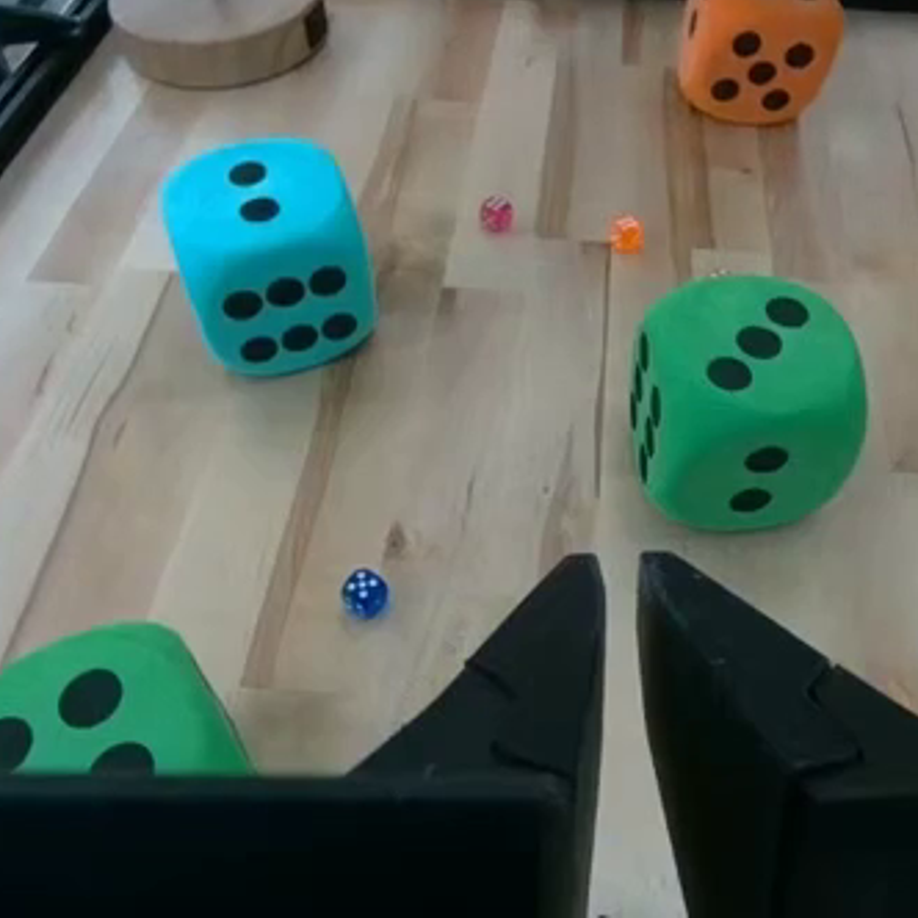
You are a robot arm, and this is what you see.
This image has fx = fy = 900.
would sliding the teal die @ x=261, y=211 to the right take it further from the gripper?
no
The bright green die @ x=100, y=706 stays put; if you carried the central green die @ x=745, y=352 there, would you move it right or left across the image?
left
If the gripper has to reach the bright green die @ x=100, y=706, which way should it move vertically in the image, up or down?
down
